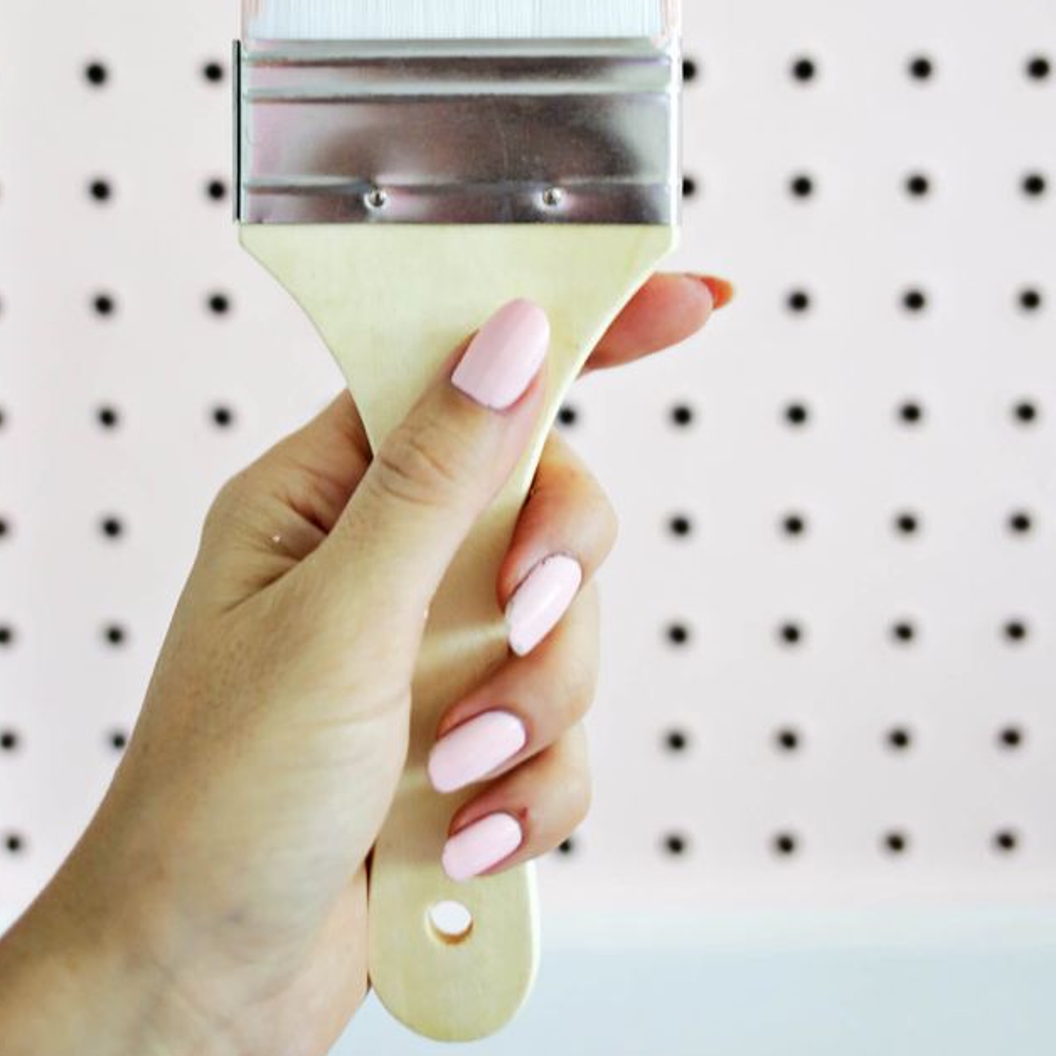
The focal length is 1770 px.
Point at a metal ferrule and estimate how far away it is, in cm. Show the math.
Position in the image: (458, 132)
Opposite edges: (240, 132), (677, 132)
Span in the image = 677 − 240 = 437 px
True span ≈ 7.7 cm
Distance from the camera = focal length × true span / span in the image = 1770 × 7.7 / 437 = 31.2 cm
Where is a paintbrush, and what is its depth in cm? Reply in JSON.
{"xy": [458, 159], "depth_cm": 30.9}
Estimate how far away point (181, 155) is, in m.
0.422
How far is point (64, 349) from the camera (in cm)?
43.1
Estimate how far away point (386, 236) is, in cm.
31.1
